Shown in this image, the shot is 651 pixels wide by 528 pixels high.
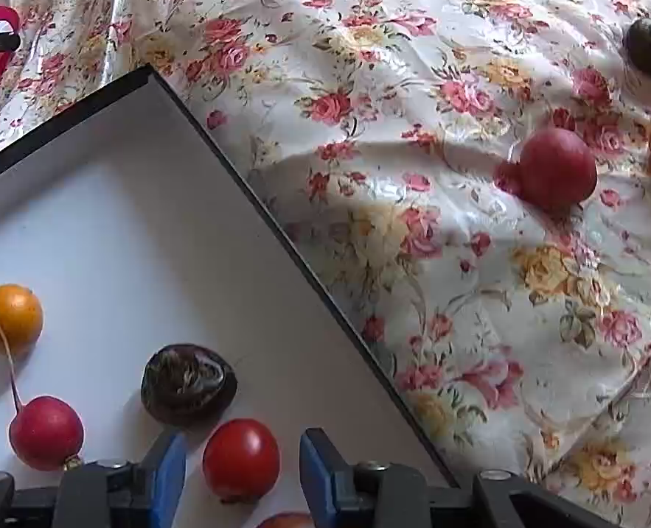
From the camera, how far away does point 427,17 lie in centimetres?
31.5

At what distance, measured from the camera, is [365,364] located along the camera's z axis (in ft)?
0.774

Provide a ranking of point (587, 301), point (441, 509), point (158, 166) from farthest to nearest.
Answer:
point (158, 166) > point (587, 301) > point (441, 509)

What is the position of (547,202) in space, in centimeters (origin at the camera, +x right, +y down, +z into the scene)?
(11.2, -3.2, 26.0)

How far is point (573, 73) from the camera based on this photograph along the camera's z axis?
0.949ft

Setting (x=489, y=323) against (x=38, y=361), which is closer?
(x=489, y=323)

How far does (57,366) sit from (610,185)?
1.032 feet

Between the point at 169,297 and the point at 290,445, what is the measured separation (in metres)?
0.100

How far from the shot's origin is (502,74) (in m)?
0.288

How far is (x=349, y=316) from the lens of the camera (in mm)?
259

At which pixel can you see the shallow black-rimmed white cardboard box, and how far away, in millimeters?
(112,207), 306 millimeters

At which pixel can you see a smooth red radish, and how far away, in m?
(47, 433), 0.217 m

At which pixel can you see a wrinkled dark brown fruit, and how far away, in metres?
(189, 385), 0.235 metres

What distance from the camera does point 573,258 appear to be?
24.4 centimetres

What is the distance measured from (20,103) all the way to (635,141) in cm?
46.8

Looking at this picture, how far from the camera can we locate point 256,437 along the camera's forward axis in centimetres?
22.2

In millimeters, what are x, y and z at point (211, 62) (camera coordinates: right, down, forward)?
(-69, -129, 330)

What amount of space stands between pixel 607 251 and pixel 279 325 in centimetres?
17.1

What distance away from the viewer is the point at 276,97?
302 millimetres

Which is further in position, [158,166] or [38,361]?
[158,166]
